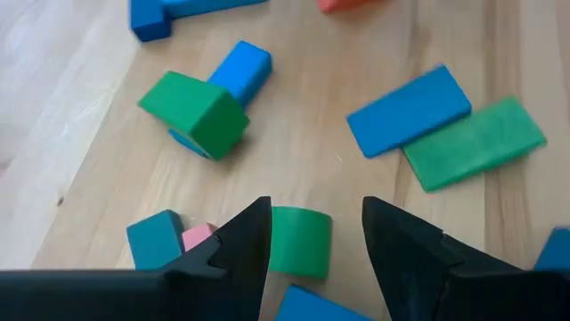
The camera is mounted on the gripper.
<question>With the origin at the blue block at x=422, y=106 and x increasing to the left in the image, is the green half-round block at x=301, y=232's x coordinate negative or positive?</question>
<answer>positive</answer>
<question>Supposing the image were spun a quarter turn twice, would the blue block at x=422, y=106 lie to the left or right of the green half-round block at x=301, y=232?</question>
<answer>left</answer>
